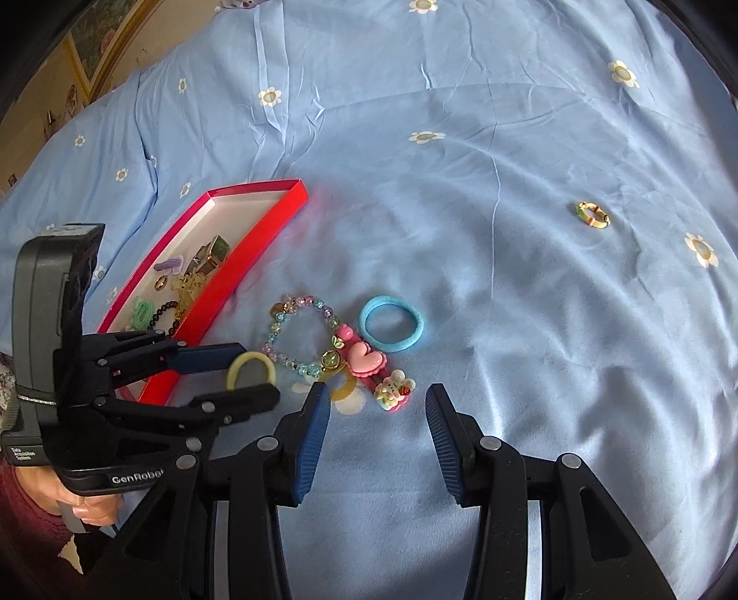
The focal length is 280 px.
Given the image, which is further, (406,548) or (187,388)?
(187,388)

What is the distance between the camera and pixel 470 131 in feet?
0.906

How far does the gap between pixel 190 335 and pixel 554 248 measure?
279 mm

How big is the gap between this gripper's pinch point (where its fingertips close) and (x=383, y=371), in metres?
0.020

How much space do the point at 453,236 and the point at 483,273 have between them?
0.133ft

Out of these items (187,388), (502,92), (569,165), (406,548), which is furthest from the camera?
(502,92)

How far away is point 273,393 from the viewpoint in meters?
0.150

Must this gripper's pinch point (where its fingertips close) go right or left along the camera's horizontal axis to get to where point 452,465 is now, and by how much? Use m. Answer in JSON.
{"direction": "right", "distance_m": 0.023}

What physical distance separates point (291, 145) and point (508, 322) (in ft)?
1.539

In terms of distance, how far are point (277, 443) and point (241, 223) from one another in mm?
312

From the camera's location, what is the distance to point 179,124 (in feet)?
1.548

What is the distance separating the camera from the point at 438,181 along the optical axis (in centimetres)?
22.5

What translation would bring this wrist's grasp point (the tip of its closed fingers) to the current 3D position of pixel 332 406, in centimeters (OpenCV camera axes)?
(-2.4, 1.2, 1.8)

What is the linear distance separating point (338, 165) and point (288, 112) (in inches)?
8.88

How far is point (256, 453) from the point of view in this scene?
7.1 centimetres

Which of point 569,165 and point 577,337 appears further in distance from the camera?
point 569,165

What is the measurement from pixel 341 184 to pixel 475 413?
25.2cm

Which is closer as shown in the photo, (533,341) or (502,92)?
(533,341)

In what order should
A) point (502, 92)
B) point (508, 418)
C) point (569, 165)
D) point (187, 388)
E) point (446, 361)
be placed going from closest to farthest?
point (508, 418) → point (446, 361) → point (187, 388) → point (569, 165) → point (502, 92)

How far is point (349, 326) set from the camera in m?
0.175

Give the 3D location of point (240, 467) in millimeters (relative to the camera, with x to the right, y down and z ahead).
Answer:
(-37, 42, 64)

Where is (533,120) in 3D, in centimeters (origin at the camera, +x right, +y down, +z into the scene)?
(19.7, -24.3, 24.8)

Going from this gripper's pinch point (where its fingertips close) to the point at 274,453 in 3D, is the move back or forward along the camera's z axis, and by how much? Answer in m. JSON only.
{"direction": "back", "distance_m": 0.058}

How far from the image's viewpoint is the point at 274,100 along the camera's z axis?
383 millimetres

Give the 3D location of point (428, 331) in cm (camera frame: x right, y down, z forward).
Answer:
(3.0, 0.8, 15.6)

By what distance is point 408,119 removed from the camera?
1.082ft

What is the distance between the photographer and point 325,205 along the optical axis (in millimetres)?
273
